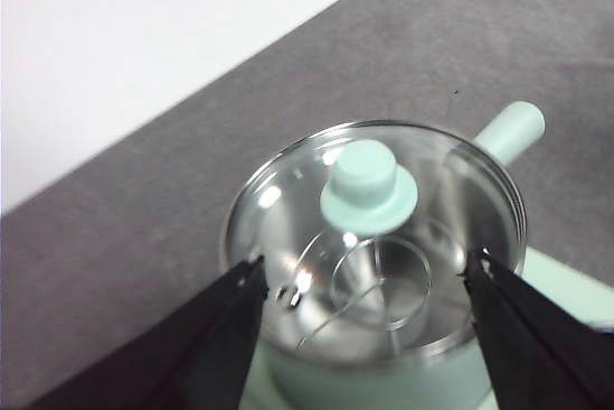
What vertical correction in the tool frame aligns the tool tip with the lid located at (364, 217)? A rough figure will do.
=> Down: 5 centimetres.
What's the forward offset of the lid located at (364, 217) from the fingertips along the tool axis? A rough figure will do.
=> 11 centimetres.
